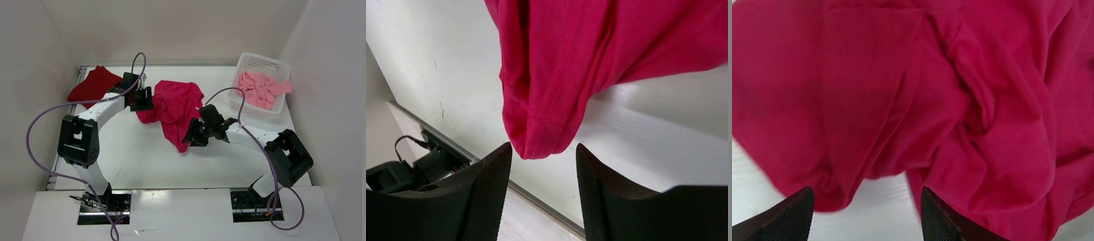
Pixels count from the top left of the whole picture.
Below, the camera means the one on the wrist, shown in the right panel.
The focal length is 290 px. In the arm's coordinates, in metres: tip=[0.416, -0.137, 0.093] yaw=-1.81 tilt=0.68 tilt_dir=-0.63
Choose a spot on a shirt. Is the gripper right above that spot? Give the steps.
Shirt: at (935, 92)
Where the gripper would land: (848, 168)
Error right in the picture ≈ 0.056 m
Error up in the picture ≈ 0.050 m
Picture right, in the arm's axes = (cos(yaw), sin(yaw)) = (cos(-1.81), sin(-1.81)) = (-0.237, -0.972)
Picture up, in the arm's axes = (-sin(yaw), cos(yaw)) = (0.972, -0.237)
Move = error right × picture right + error up × picture up = 0.056 × (-0.237, -0.972) + 0.050 × (0.972, -0.237) = (0.035, -0.066) m
New position = tip + move = (0.416, -0.137) + (0.035, -0.066) = (0.451, -0.203) m
Distance to move = √(0.035² + (-0.066)²) = 0.075 m
Lined up (within 0.02 m)? 0.075 ≥ 0.02, so no
